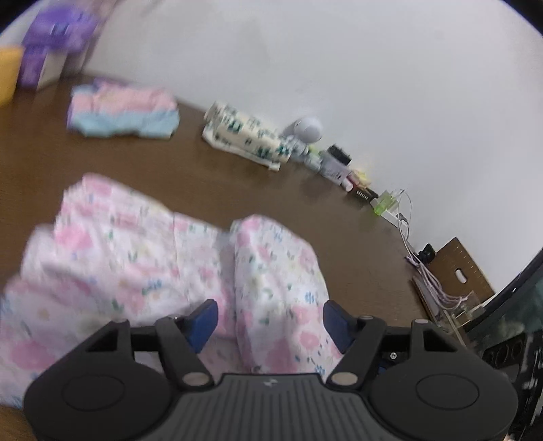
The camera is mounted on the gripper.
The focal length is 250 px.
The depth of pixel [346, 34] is 49.7 cm.
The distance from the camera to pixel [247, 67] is 53.2 cm.
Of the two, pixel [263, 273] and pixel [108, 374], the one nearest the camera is pixel [108, 374].
